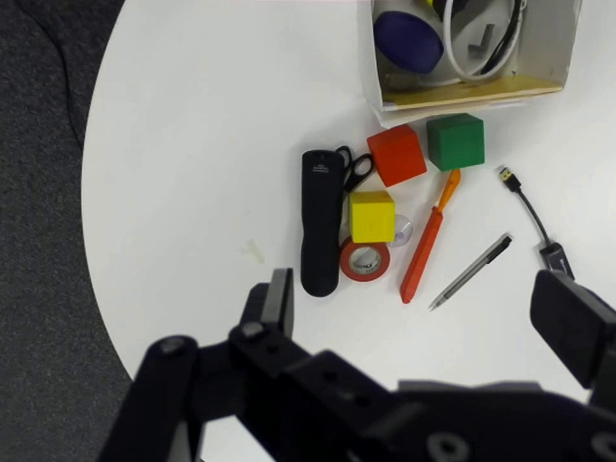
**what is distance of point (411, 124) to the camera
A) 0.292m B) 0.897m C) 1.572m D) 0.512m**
D

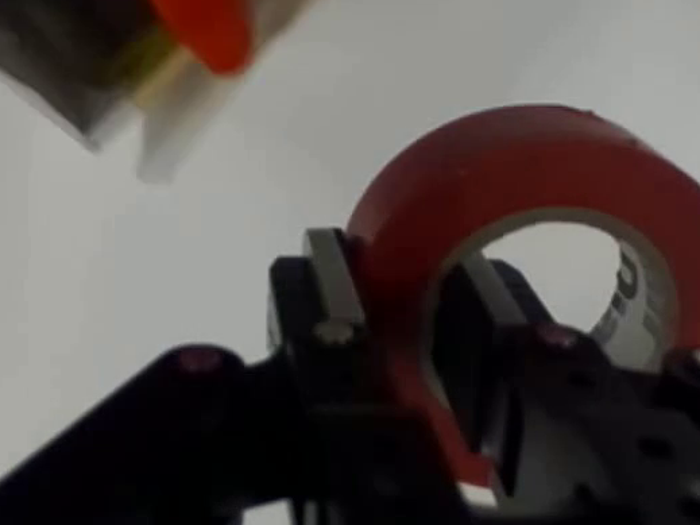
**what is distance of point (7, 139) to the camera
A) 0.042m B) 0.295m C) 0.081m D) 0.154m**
B

